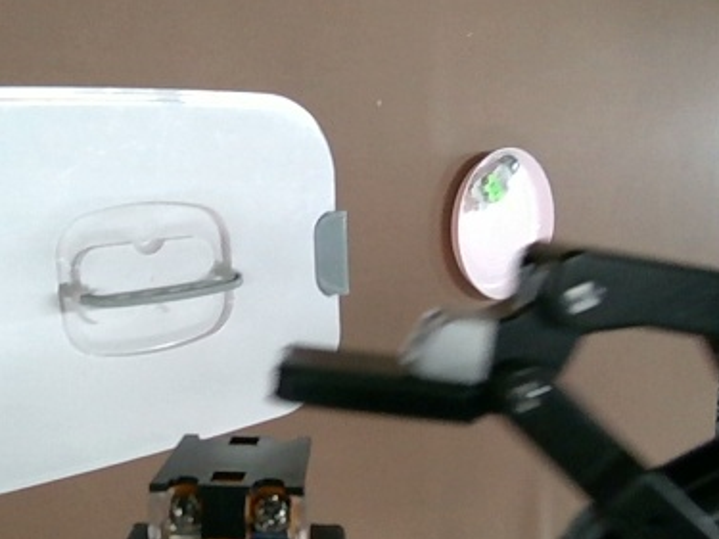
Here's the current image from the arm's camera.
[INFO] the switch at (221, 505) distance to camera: 0.121 metres
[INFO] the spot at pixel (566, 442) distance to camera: 0.159 metres
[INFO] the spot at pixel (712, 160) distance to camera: 1.341 metres
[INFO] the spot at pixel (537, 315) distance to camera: 0.162 metres
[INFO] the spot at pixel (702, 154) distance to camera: 1.318 metres
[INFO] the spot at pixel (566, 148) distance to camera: 1.048 metres
